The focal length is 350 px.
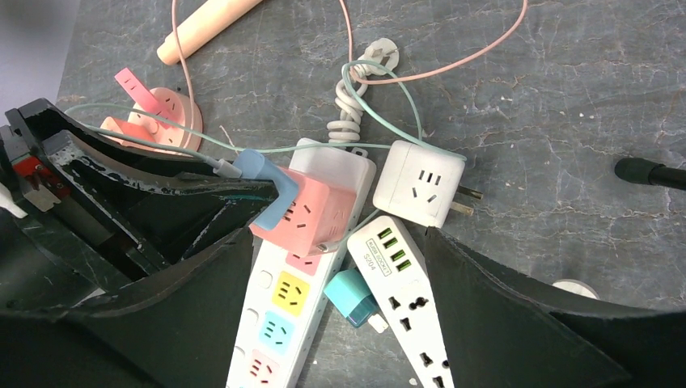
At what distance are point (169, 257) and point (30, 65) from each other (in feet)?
1.999

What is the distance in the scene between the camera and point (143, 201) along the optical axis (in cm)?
15.9

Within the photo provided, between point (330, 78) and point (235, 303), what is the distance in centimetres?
29.3

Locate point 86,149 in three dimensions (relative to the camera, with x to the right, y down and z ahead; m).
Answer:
(-0.103, -0.018, 0.141)

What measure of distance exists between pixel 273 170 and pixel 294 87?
7.27 inches

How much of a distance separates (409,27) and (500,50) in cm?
8.8

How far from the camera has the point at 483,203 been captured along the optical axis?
0.302 m

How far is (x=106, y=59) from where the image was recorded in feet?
1.680

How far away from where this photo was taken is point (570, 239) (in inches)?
10.84

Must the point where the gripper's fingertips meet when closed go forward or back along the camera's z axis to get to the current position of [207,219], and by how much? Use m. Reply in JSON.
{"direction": "forward", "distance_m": 0.048}

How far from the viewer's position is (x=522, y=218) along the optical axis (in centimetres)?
28.9

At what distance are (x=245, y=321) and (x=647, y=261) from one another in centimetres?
34.5

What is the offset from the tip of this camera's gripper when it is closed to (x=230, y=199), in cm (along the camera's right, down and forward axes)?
(-6.3, -1.5, 5.3)

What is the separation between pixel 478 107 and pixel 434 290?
0.739 ft

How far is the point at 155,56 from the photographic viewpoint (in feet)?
1.546

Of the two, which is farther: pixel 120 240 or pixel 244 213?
pixel 244 213

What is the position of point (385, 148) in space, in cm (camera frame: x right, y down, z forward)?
(4.3, -4.6, 33.9)

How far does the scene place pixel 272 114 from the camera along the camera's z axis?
0.392 metres

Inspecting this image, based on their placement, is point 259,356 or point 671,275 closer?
point 671,275

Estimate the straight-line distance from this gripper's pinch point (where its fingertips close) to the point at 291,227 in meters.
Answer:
0.127

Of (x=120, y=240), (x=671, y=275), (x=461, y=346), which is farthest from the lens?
(x=671, y=275)

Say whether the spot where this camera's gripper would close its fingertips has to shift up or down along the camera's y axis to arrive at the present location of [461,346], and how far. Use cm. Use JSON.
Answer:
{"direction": "down", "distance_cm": 2.9}

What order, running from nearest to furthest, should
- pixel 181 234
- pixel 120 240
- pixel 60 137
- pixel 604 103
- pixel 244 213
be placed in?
pixel 60 137 → pixel 120 240 → pixel 181 234 → pixel 244 213 → pixel 604 103

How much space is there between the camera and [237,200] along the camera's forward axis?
207 mm

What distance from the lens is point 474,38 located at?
1.031 ft

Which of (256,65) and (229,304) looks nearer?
(229,304)

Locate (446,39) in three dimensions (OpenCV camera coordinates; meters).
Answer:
(0.098, -0.146, 0.324)
